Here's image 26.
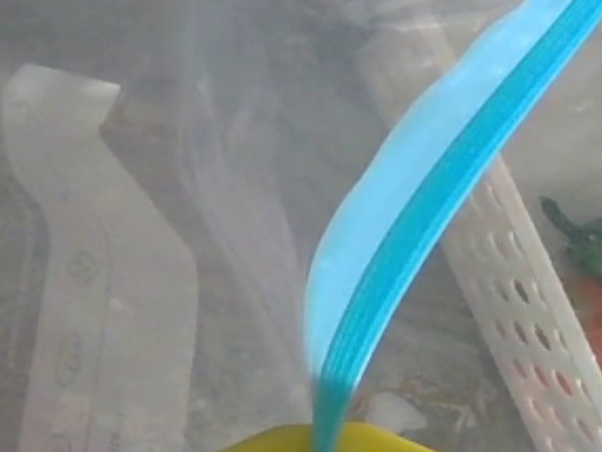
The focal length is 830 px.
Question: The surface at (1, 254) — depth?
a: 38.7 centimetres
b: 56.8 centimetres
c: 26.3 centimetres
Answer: c

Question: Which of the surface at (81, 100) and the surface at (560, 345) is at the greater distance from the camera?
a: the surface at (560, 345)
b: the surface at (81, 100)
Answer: b

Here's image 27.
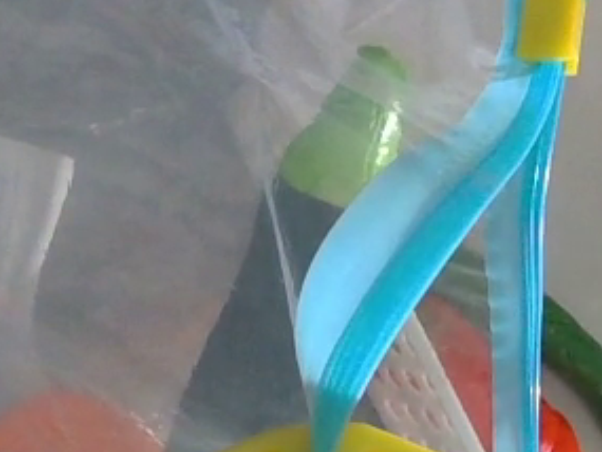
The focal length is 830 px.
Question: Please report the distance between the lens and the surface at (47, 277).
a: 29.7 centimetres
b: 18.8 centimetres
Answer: a

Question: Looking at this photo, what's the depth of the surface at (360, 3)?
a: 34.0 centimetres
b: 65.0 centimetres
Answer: a

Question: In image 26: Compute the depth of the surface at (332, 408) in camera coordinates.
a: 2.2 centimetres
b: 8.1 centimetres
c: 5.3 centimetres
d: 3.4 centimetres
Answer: b

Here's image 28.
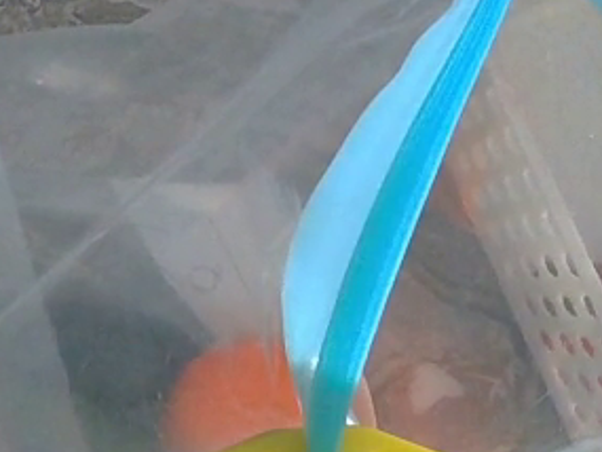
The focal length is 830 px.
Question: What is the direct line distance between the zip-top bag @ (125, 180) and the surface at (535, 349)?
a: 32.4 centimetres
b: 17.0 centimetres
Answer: b

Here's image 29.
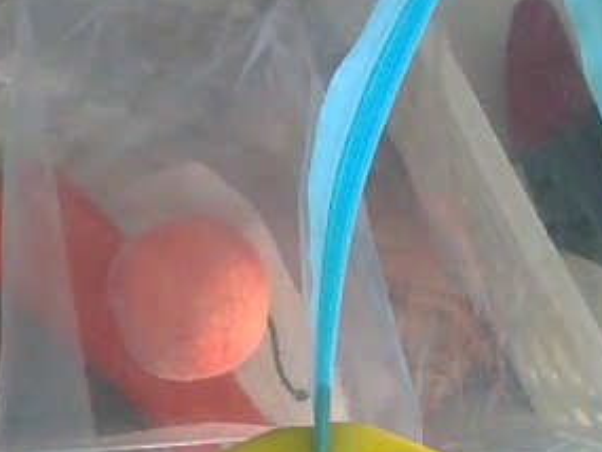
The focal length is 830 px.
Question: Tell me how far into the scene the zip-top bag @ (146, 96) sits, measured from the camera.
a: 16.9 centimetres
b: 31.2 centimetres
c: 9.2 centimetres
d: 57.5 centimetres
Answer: b

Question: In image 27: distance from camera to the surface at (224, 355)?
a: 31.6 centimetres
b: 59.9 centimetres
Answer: a

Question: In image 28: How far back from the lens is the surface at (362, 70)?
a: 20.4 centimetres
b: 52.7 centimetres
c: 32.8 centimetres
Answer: c

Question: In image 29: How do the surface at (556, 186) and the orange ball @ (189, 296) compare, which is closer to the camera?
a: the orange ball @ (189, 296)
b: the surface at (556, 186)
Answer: a

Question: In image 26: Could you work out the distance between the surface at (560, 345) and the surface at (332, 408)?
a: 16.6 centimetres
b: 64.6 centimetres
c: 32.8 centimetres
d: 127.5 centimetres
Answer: a

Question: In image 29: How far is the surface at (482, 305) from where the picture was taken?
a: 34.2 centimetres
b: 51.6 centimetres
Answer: a

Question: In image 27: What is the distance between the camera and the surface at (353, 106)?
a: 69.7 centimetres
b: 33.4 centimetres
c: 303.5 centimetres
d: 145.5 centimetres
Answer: b

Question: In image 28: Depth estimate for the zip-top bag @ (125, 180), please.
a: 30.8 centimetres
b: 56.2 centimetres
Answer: a

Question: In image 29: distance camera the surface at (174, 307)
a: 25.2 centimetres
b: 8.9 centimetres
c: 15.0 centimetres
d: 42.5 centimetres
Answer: a

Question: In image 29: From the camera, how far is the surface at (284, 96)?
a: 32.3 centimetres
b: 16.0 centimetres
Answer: a

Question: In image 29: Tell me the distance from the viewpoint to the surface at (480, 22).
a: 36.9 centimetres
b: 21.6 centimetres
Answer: a

